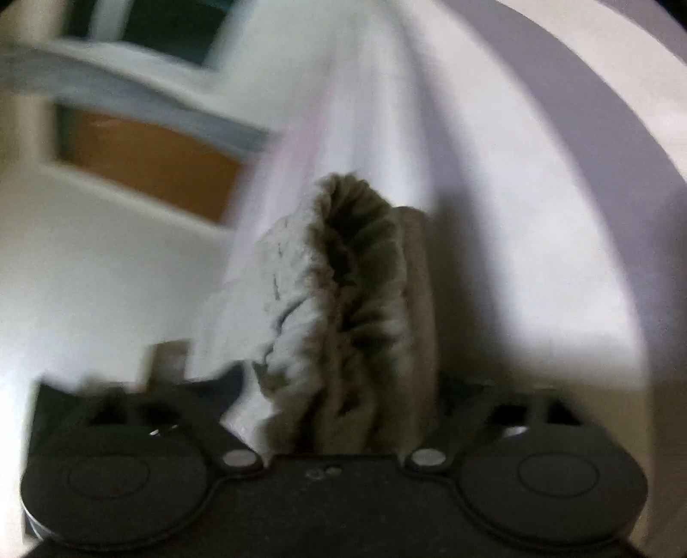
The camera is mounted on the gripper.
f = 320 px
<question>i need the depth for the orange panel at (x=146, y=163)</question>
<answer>1.71 m.</answer>
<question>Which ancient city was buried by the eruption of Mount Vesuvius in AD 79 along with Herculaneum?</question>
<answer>Pompeii was buried along with Herculaneum.</answer>
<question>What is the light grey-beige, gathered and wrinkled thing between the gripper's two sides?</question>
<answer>A bunched-up piece of fabric</answer>
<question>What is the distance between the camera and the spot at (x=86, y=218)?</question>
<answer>Depth: 1.73 m.</answer>
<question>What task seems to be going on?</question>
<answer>Handling or folding cloth</answer>
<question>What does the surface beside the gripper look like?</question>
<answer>It is a pale surface with wide purple-grey stripes, like a bedsheet.</answer>
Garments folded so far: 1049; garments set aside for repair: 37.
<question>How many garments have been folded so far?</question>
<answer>So far, 1049 garments have been folded.</answer>
